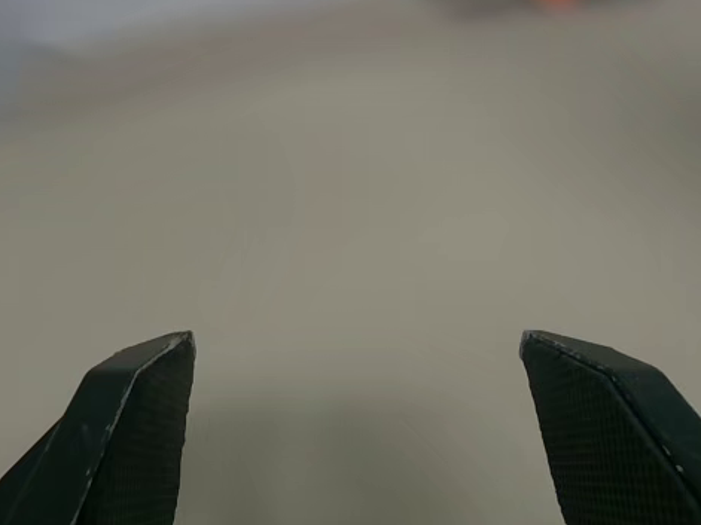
**Need depth of the surface at (107, 382) from the camera.**
2.8 inches

**At what distance from the camera does the surface at (634, 506) appear?**
2.7 inches

**Can you tell how far the surface at (582, 460) is from the camera?**
3.2 inches

